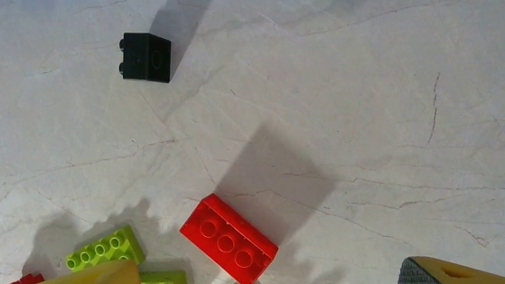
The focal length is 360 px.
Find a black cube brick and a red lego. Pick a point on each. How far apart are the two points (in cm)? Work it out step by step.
Black cube brick: pixel (146, 52), depth ≈ 23.7 cm
Red lego: pixel (215, 228), depth ≈ 24.9 cm
Gap in the image plane ≈ 12.9 cm
Depth gap = 24.9 − 23.7 = 1.2 cm
Straight-line distance = √(gap in the image plane² + depth gap²) = √(12.9² + 1.2²) = 13.0 cm
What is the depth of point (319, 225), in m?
0.253
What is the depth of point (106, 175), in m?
0.290
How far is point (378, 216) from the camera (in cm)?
24.3
